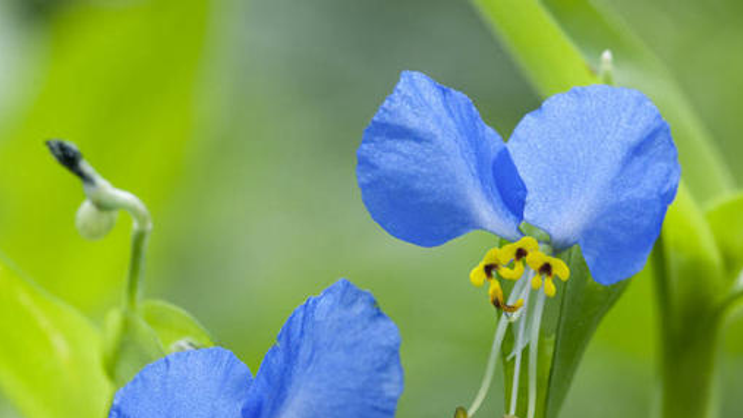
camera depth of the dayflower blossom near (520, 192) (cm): 14.2
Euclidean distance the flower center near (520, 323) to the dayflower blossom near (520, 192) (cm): 1.0
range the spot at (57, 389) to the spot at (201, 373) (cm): 2.9
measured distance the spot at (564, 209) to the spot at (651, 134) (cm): 0.9
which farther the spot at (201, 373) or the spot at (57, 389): spot at (57, 389)
